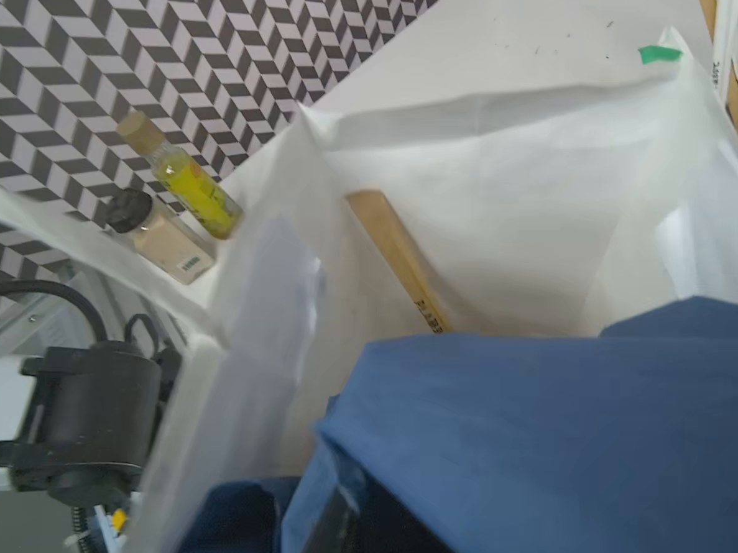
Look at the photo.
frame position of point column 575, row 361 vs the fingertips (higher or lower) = higher
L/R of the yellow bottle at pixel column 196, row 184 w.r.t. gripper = left
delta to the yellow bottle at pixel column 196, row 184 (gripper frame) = 19.2 cm left, 5.0 cm down, 33.9 cm forward
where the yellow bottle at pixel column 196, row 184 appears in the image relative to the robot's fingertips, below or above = above
